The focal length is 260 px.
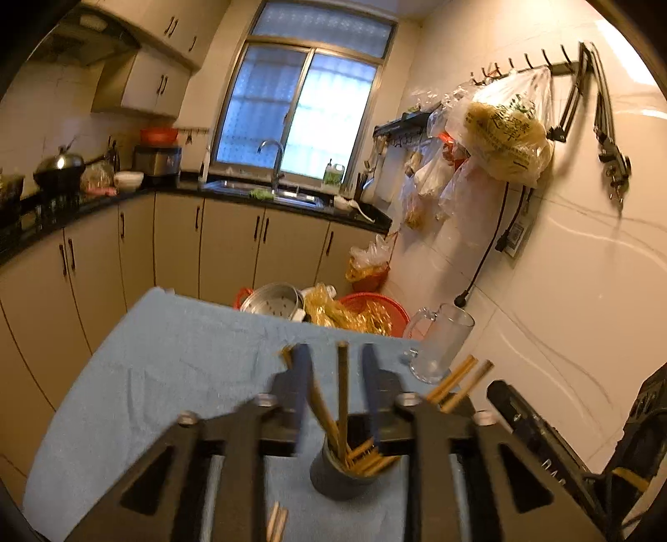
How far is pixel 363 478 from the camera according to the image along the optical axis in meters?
0.187

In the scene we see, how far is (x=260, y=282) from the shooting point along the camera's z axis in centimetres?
148.6

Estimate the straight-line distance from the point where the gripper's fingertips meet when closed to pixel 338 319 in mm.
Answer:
763

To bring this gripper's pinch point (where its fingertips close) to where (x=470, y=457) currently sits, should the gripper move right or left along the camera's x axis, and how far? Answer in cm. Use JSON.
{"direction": "right", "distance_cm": 4.5}

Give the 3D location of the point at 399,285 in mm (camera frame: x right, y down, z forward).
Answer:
(301, -6, 1150)

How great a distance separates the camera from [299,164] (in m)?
1.799

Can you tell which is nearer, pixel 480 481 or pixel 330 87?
pixel 480 481

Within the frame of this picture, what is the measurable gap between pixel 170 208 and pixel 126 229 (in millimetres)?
318

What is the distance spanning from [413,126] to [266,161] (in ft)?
3.789

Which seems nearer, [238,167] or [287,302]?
[287,302]

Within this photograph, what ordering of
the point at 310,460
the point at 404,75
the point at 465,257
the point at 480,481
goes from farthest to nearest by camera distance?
the point at 404,75, the point at 465,257, the point at 310,460, the point at 480,481

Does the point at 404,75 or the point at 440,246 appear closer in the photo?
the point at 440,246

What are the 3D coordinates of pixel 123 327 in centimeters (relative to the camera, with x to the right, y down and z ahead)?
(-38.0, 7.4, 34.5)

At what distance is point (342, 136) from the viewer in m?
1.722

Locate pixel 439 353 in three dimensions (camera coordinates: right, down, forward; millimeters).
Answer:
(199, 125, 440)

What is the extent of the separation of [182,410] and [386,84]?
215.4 cm

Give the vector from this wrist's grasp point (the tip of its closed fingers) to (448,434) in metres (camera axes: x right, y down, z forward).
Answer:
(0.037, 0.012, -0.065)

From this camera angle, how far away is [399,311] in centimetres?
90.3

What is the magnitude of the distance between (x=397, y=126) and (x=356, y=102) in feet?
2.437

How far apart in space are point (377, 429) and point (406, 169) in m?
1.309

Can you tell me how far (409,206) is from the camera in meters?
1.023

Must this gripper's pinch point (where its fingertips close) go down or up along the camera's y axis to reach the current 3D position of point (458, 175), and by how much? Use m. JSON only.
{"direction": "up", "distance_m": 0.323}

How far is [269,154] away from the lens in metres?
1.737

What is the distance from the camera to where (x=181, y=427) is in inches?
2.54

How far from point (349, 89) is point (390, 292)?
159.1 centimetres

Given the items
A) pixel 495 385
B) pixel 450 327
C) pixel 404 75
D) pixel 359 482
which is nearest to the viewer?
pixel 495 385

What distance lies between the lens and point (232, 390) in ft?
1.098
